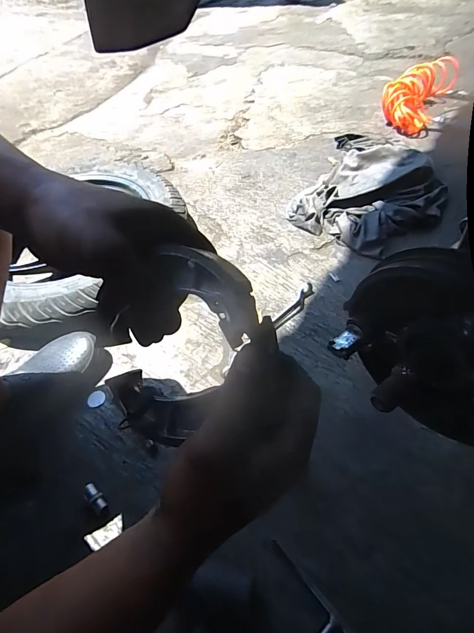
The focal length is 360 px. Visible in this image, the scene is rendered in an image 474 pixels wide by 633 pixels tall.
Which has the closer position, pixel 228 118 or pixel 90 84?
pixel 228 118

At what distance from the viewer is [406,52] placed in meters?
1.48

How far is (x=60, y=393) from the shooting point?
54.9 centimetres

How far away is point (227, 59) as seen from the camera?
1.68m

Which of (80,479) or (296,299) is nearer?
(80,479)

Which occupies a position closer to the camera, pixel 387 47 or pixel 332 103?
pixel 332 103

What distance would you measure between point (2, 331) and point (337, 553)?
2.135 ft

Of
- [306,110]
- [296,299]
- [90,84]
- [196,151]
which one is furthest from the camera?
[90,84]

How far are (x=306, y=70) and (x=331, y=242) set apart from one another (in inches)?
43.26

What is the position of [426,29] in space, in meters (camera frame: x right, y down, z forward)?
(0.862, -1.304, 1.621)

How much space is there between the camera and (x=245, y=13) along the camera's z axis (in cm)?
228.5

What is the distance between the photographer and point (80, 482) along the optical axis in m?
0.50

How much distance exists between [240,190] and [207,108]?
0.58 m

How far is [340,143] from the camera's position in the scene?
100.4 centimetres

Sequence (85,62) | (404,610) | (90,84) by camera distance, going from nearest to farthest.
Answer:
1. (404,610)
2. (90,84)
3. (85,62)

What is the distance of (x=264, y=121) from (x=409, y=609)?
1.25 meters

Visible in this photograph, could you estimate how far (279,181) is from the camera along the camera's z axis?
3.095 ft

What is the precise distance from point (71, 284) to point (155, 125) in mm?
891

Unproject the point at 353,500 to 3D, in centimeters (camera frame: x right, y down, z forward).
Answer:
(15.1, 23.8, 46.2)

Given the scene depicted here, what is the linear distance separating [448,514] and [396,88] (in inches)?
43.83

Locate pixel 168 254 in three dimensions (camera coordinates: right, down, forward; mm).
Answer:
(-41, -38, 215)

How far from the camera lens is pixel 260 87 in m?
1.41

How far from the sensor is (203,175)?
98.6cm
